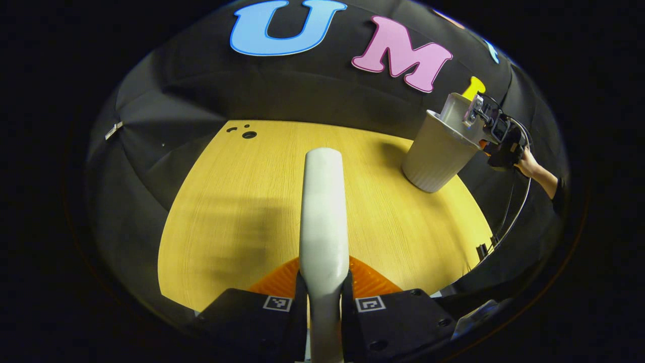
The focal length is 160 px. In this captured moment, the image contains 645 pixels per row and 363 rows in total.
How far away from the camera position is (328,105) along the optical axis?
20.67 inches

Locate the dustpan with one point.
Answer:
[456, 112]

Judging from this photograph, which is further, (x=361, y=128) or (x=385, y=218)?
(x=361, y=128)

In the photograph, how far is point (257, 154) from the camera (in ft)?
1.403

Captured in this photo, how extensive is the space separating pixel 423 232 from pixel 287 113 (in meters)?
0.626

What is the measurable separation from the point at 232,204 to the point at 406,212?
0.422 metres

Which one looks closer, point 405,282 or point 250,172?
point 405,282

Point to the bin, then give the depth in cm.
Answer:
(435, 156), 36.6 cm

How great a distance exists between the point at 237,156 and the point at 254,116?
0.244 m

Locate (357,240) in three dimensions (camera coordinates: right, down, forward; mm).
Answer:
(72, 128, 306)

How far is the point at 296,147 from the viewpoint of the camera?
480mm

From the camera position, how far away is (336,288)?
3.66 inches

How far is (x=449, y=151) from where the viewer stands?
0.323 metres

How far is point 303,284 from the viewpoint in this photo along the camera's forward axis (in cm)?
9.4

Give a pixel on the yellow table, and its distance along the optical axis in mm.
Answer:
[241,212], 299 mm

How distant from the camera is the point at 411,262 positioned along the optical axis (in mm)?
282

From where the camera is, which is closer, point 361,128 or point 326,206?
point 326,206

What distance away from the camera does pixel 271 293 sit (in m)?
0.077

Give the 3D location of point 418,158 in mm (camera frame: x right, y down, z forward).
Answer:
(296, -92, 423)

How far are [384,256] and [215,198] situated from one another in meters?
0.389
